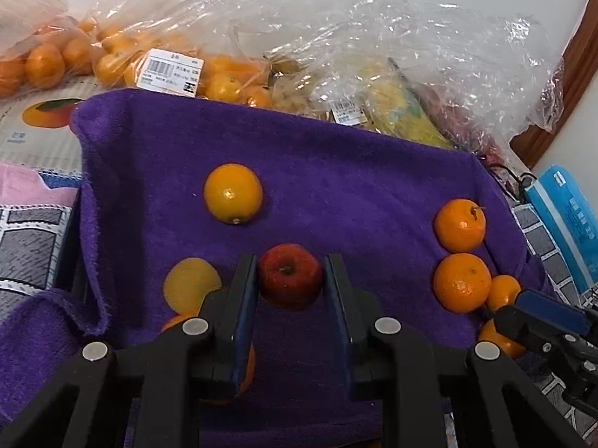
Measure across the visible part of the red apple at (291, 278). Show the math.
True size ~ 2.3 cm
Edge pixels: (291, 243), (291, 310)
Size in the image = 310 - 243 = 67 px
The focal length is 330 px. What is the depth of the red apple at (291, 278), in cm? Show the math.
Depth = focal length * true size / size in the image = 330 * 2.3 / 67 = 11.3 cm
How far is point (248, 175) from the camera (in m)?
0.186
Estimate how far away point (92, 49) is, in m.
0.248
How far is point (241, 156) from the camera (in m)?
0.232
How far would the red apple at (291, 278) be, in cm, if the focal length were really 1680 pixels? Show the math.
Depth = focal length * true size / size in the image = 1680 * 2.3 / 67 = 57.7 cm
